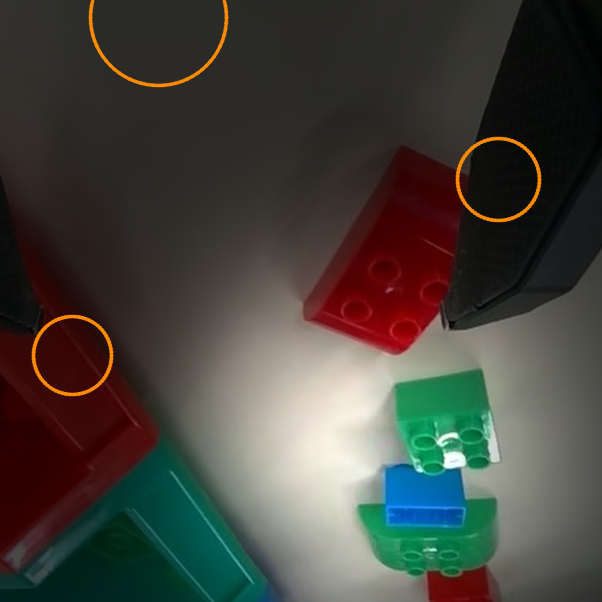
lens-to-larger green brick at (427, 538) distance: 265 millimeters
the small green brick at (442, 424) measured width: 32 millimeters
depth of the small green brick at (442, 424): 210 millimeters
